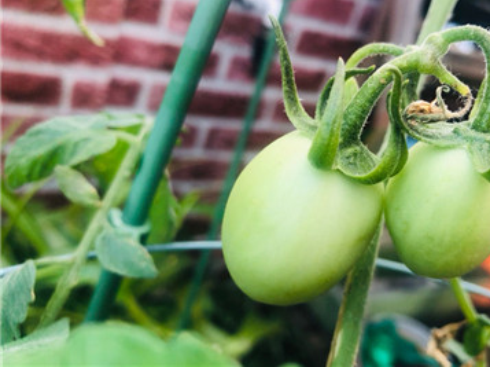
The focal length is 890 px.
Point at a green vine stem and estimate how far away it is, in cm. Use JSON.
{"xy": [92, 228], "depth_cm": 36.4}
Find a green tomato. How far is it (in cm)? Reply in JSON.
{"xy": [295, 224], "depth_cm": 28.3}
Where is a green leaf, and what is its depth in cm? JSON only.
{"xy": [56, 147], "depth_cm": 37.5}
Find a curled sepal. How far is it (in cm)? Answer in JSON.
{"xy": [390, 149], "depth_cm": 28.1}
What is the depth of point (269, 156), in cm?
29.1
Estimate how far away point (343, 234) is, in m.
0.285
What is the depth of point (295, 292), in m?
0.292
